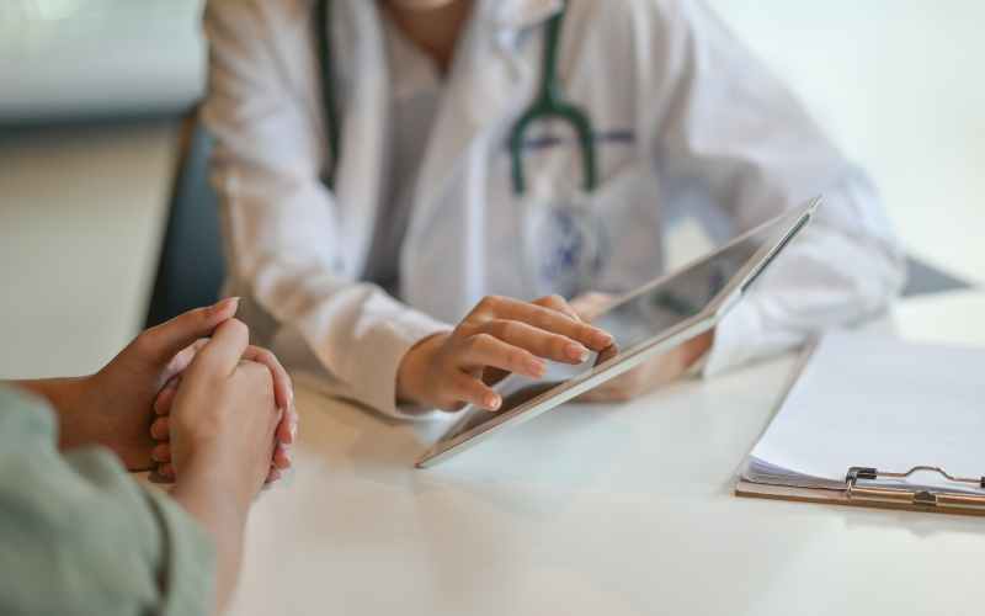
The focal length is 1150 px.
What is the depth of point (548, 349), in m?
0.651
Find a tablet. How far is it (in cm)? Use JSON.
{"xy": [634, 330], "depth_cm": 67.4}
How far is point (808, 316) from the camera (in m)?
0.883
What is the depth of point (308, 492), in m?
0.664
